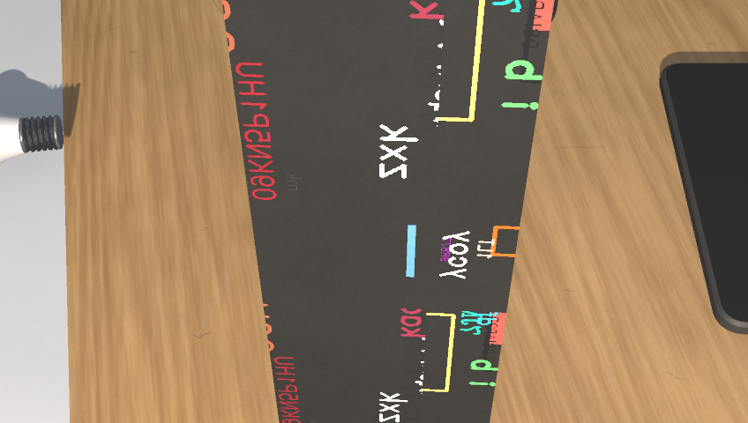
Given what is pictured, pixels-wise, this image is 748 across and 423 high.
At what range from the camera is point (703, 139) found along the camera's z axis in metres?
0.537

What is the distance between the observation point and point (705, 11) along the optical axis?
0.609m

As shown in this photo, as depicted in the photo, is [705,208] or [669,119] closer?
[705,208]

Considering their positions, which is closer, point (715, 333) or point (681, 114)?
point (715, 333)

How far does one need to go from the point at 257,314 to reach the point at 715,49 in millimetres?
282

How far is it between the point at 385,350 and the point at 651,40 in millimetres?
393

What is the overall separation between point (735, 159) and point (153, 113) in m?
0.281

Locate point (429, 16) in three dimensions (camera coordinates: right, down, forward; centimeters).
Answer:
(0.9, -3.0, 17.6)

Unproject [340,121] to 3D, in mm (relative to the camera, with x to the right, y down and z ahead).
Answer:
(-6, -16, 195)

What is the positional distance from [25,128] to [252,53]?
0.370 meters

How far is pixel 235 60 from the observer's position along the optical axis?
0.185 m

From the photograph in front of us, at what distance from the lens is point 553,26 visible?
0.601m

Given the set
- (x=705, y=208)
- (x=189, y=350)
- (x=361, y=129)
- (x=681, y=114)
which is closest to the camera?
(x=361, y=129)

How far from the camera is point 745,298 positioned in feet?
1.570

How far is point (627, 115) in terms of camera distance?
0.559m

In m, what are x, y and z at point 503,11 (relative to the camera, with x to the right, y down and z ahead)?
(0.020, -0.031, 0.174)

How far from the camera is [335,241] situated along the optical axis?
22.1 centimetres

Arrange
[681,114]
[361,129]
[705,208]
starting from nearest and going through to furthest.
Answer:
[361,129] < [705,208] < [681,114]

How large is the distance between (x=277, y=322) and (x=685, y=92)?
36.9 cm

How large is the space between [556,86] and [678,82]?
0.060 metres

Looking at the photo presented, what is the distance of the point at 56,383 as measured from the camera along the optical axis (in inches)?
18.22

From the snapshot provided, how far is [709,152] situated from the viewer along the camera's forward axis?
1.745 ft

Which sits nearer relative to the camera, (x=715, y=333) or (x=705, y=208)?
(x=715, y=333)
